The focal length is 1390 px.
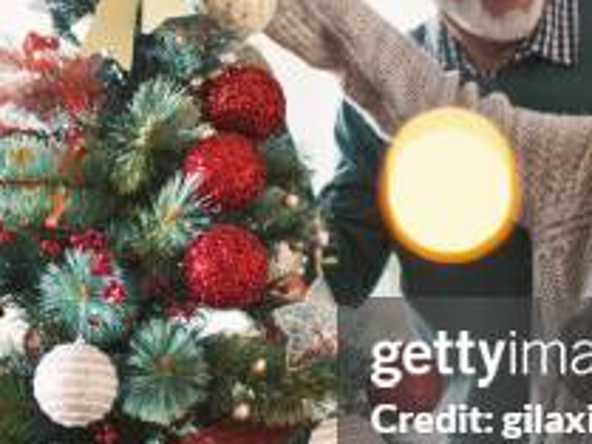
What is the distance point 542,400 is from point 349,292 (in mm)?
283

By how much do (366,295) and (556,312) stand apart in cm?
24

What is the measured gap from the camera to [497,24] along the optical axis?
5.92 feet

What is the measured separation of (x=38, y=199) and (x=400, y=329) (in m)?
0.63

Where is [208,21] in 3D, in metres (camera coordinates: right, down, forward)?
(-0.09, -0.21, 1.46)

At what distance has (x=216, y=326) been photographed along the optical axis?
1557 mm

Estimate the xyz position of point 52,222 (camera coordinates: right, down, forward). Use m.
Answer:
(-0.25, 0.00, 1.40)

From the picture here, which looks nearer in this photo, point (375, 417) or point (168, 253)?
point (168, 253)

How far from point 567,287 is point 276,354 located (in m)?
0.52

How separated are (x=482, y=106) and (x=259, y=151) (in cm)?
45

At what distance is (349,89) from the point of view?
1.79 m

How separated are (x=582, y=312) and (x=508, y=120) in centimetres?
26

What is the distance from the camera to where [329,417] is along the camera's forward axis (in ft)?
4.90

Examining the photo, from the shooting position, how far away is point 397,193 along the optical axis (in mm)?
1830

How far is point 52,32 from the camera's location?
1.50 metres

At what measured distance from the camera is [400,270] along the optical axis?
186 cm

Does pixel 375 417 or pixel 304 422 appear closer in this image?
pixel 304 422

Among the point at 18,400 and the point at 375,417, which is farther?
the point at 375,417

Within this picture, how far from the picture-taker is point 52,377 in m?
1.35

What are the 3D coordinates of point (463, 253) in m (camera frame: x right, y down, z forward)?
(0.22, 0.04, 1.84)

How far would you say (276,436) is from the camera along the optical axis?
1.47 meters
